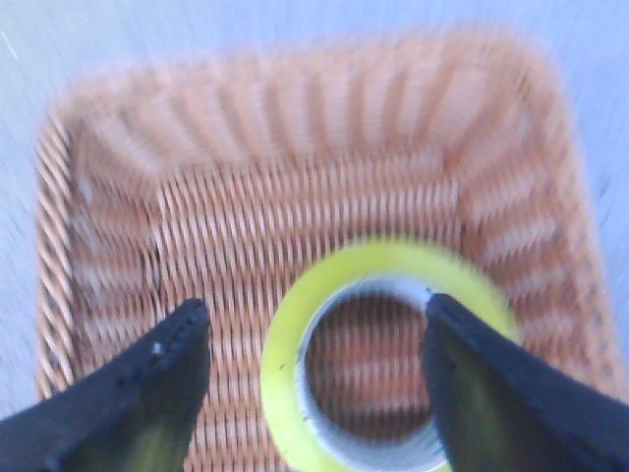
Q: Advance the TCP 60 millimeters along its approach direction: would it remain short of the yellow tape? Write 1 for yes and 0 for no.
A: 1
Q: Advance the TCP 100 millimeters along its approach direction: would it remain short of the brown wicker basket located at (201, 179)? Write 1 for yes and 0 for no.
A: 1
Q: Sighting down the gripper, is the yellow tape within 30 millimeters of that line? Write 1 for yes and 0 for no.
A: 0
Q: How much do the fingers need to go left or right to get in line with the brown wicker basket (millimetres)? A rough figure will do.
A: 61 to the left
